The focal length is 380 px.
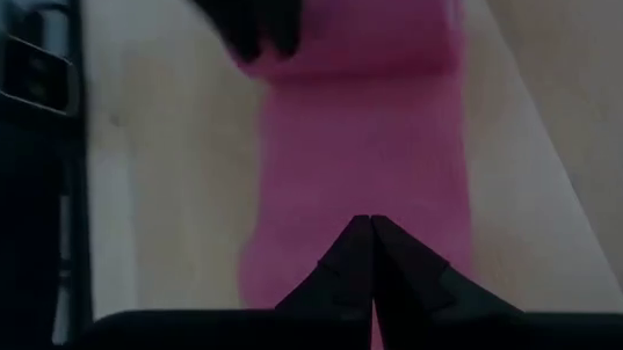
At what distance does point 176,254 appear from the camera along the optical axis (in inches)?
7.89

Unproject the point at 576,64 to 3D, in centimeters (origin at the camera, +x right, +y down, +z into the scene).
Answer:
(10.5, -4.4, 14.2)

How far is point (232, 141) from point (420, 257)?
14.4 cm

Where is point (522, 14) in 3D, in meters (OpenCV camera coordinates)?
(0.090, -0.069, 0.154)

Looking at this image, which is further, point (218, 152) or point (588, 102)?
point (218, 152)

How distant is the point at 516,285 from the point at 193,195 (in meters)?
0.157

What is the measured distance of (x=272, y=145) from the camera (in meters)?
0.188

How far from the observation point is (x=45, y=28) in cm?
28.9

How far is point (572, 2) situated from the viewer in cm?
14.7

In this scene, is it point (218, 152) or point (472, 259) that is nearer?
point (472, 259)

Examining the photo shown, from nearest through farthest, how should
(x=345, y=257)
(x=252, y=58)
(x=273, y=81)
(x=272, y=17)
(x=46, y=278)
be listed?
(x=345, y=257) < (x=272, y=17) < (x=252, y=58) < (x=273, y=81) < (x=46, y=278)

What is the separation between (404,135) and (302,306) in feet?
0.383

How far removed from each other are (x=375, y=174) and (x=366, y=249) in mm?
85

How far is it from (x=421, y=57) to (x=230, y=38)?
7.8 cm

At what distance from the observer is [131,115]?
0.779ft

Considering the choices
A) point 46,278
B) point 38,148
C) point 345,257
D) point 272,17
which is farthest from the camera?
point 38,148

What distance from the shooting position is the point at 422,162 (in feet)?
0.512

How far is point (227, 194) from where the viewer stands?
0.640ft

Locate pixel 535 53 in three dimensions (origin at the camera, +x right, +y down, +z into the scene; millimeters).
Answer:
(92, -50, 149)

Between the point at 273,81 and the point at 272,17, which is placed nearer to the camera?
the point at 272,17

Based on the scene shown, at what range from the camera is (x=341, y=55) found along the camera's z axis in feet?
0.532

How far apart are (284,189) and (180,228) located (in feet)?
0.211

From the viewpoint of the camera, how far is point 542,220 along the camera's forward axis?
5.33 inches
